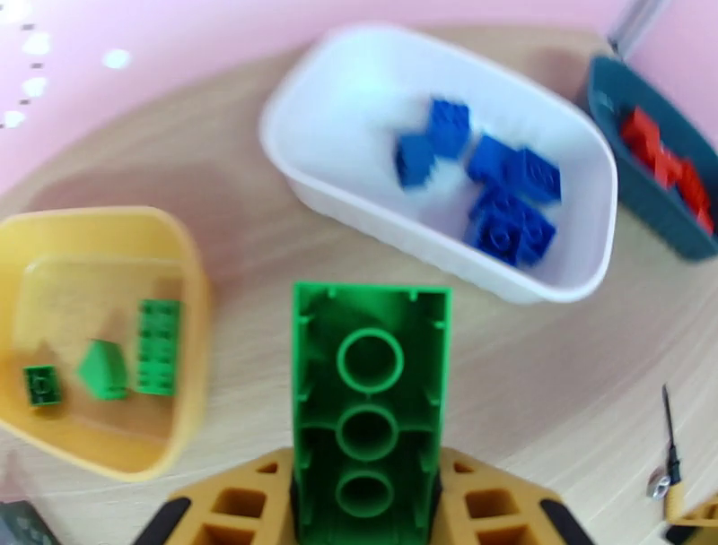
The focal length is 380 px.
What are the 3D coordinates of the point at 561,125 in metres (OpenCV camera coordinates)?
(0.160, -0.125, 0.250)

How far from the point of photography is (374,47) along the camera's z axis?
25.8 centimetres

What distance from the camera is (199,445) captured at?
0.223m

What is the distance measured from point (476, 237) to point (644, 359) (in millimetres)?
209

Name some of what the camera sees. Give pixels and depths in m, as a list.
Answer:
- teal bin (642, 202): 0.264 m
- green brick (370, 394): 0.080 m
- white bin (359, 213): 0.223 m
- yellow bin (190, 296): 0.186 m

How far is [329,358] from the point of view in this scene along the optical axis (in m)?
0.081

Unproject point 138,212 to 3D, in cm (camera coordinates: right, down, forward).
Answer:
(-13.5, -4.1, 19.5)

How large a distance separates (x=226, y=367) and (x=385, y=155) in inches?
7.73

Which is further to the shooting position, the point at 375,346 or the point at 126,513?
the point at 126,513

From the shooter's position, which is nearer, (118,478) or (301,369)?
(301,369)

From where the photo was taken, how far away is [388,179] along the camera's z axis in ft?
0.916

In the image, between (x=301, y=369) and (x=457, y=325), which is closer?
(x=301, y=369)

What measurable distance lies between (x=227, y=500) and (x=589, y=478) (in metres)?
0.294

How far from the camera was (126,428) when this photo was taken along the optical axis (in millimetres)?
217

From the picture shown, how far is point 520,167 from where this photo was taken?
0.252 metres

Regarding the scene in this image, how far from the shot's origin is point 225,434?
0.227 m

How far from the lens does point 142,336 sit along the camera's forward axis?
21.4cm

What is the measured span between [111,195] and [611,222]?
396mm
